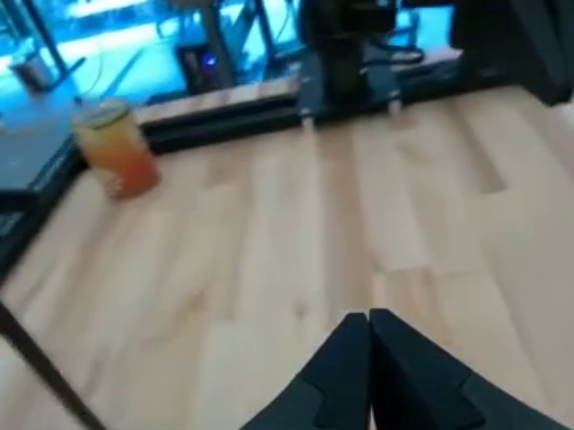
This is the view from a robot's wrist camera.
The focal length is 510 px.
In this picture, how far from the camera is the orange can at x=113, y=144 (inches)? That's 21.2 inches.
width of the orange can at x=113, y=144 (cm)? Close to 6.5 centimeters.
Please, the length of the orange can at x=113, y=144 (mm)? Around 104 millimeters long.
